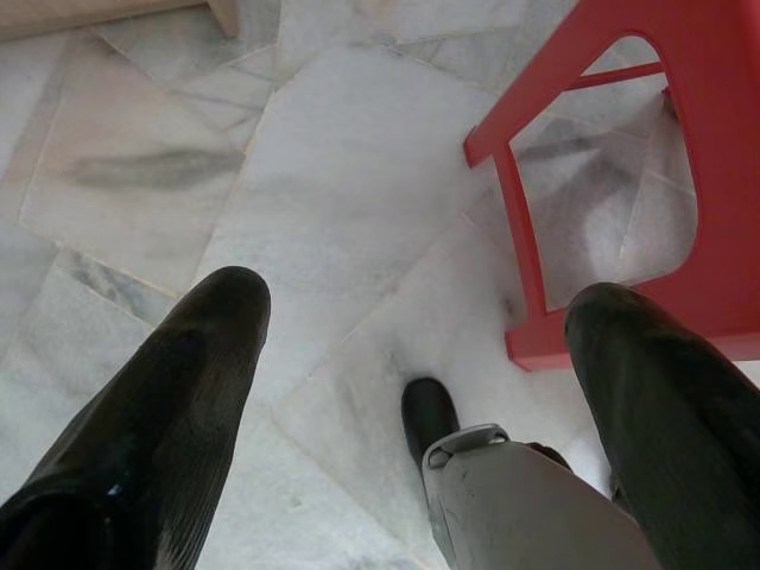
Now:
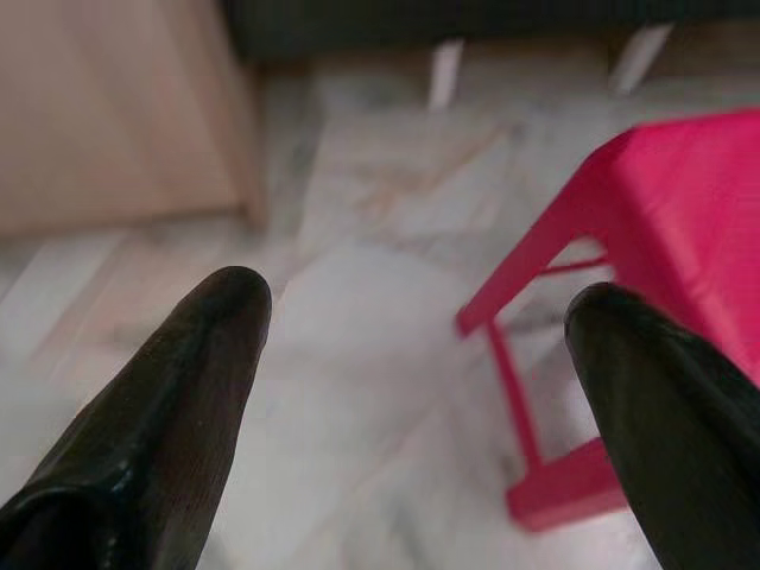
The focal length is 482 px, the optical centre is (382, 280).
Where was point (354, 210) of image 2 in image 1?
[344, 2]
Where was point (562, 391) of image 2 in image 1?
[581, 225]
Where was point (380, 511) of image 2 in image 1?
[376, 349]
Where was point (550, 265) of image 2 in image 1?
[583, 75]
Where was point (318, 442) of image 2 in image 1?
[311, 281]
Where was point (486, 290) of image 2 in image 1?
[500, 109]
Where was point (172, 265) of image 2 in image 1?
[131, 81]
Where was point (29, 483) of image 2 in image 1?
on the gripper
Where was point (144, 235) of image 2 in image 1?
[90, 42]
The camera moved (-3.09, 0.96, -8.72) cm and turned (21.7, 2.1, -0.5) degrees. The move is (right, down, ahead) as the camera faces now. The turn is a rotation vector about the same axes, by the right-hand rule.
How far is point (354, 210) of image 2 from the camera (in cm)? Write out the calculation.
Same point in image 1: (344, 2)
Lens distortion: small
Without the rotation = (344, 2) rotated by (-21.7, -2.1, 0.5) degrees = (333, 209)
Disparity in x = 333 - 354 = -21 px
Pixels from centre = 333 - 382 = -49 px
Depth = (focal length * move right - pixels from centre * move ahead) / disparity = (482 * (-3.09) - (-49) * (-8.72)) / (-21) = (-1489.38 - 427.28) / (-21) = -1916.66 / (-21) = 91.3 cm
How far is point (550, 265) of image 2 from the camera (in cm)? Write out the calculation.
Same point in image 1: (583, 75)
Lens distortion: small
Without the rotation = (583, 75) rotated by (-21.7, -2.1, 0.5) degrees = (549, 272)
Disparity in y = 272 - 265 = 7 px, too small to triangulate
Depth by eye: about 51.7 cm
